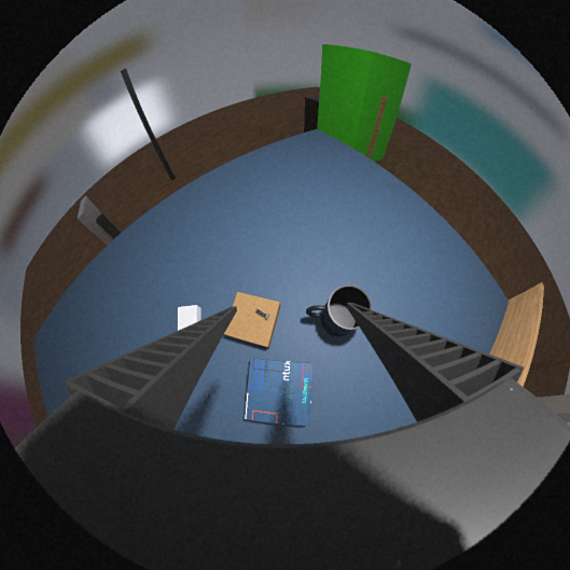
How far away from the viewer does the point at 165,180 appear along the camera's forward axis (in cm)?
205.1

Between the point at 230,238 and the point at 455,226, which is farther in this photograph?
the point at 455,226

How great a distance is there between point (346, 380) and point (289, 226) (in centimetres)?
42.1

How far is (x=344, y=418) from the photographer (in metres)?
0.360

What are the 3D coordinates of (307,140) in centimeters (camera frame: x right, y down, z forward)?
(9.7, -64.0, 72.9)

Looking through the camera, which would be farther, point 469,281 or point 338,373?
point 469,281

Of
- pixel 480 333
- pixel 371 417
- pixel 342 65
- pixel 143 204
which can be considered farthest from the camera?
pixel 143 204

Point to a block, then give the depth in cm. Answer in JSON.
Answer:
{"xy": [188, 316], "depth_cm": 43.2}

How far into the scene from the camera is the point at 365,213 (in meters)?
0.556

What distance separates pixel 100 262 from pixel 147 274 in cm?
30.0

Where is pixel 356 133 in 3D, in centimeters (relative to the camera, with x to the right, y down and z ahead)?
(66.4, -142.8, 143.0)

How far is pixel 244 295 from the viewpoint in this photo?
439mm

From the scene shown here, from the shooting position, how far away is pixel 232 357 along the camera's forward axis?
42.2 cm

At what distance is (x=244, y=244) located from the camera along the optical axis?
0.529m

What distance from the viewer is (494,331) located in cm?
38.9

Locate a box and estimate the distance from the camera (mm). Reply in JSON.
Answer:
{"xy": [252, 320], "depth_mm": 418}

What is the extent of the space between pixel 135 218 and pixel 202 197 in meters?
1.993

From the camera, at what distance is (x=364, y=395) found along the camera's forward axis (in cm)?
37.6

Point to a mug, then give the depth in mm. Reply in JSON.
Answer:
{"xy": [341, 309], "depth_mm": 449}

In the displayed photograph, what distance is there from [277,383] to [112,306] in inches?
22.04
